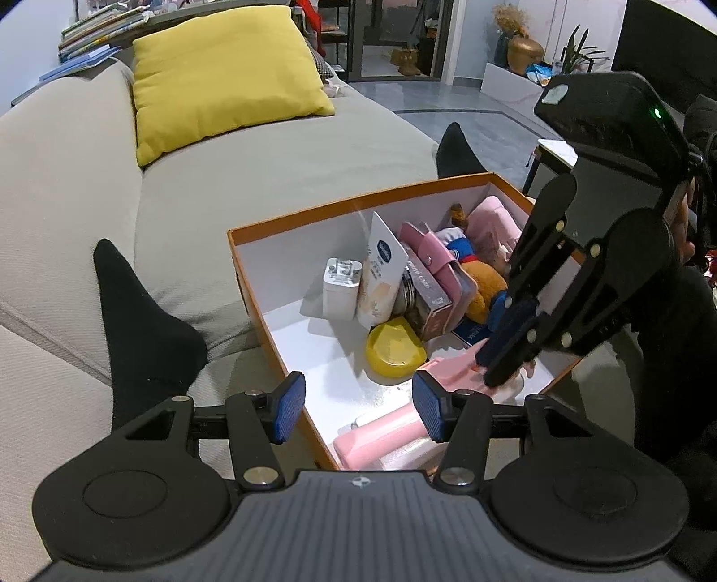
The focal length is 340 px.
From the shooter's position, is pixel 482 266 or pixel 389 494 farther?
pixel 482 266

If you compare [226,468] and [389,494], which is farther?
[226,468]

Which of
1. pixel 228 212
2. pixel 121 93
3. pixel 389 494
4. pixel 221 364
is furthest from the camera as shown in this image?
pixel 121 93

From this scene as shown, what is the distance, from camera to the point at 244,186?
1.577 ft

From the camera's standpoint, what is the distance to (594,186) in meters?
0.15

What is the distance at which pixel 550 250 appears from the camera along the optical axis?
179mm

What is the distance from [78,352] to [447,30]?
310.6 cm

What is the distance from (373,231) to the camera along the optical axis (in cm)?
27.4

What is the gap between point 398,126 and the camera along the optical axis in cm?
67.2

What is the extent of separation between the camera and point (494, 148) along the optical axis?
5.272 feet

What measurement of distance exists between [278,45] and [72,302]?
68.9 centimetres

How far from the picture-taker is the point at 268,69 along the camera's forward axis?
582 millimetres

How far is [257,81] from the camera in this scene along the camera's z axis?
57.5 centimetres

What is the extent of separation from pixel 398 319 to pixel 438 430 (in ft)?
0.71

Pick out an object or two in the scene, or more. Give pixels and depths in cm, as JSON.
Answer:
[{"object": "yellow cushion", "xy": [220, 76], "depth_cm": 55.1}, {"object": "orange box", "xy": [359, 202], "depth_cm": 27.9}, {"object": "yellow round case", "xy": [395, 349], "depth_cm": 29.2}, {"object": "white charger", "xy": [341, 287], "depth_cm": 29.4}]

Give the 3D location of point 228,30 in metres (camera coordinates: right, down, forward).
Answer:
(-0.310, -0.629, 0.548)

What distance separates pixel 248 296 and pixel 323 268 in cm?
11.5

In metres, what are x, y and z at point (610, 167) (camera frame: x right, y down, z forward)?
(0.141, -0.073, 0.138)
